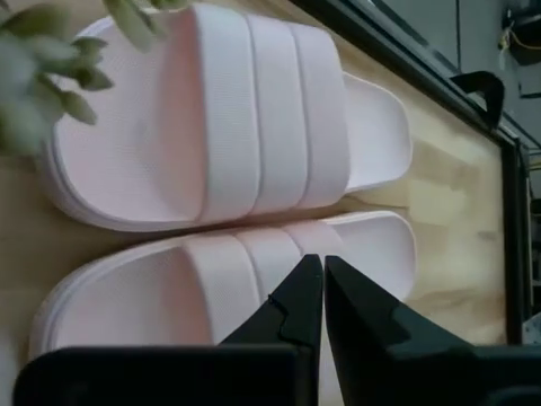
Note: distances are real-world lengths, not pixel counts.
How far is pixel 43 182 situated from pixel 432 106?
1.290 ft

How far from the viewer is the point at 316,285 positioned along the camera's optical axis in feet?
0.267

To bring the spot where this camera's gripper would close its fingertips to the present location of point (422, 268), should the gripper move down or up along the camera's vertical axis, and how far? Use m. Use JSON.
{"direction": "down", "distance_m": 0.048}

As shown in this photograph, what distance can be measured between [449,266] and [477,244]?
103 millimetres

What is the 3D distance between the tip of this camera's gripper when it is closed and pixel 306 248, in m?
0.059

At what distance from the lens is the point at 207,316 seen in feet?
0.483

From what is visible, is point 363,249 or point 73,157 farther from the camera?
point 363,249

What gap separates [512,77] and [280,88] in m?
4.229

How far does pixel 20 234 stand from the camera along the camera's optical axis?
147 mm

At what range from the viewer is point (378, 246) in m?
0.264

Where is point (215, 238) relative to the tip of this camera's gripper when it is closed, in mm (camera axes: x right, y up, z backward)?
(-40, 4, -54)

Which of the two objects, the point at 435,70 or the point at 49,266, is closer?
the point at 49,266

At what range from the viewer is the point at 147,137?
0.503 ft

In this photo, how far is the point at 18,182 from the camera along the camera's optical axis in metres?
0.147

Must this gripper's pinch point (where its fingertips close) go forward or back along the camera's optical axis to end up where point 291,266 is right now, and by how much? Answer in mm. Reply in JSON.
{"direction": "forward", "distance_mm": 54}

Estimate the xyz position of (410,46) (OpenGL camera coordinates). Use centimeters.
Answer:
(13.4, 14.8, -33.9)

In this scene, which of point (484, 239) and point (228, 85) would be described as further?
point (484, 239)

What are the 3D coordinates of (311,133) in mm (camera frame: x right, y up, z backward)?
(19, 32, -170)

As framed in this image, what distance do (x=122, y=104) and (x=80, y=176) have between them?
34 millimetres

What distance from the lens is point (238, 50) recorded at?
161 millimetres

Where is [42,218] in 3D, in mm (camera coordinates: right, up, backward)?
(-92, -6, -152)

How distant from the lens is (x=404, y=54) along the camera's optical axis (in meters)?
0.331

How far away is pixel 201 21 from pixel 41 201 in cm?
9.9

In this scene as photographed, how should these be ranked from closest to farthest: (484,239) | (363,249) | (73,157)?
(73,157)
(363,249)
(484,239)

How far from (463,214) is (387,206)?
0.189 m

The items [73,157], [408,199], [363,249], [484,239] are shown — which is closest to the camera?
[73,157]

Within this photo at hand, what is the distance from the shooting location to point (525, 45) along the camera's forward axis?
3370 mm
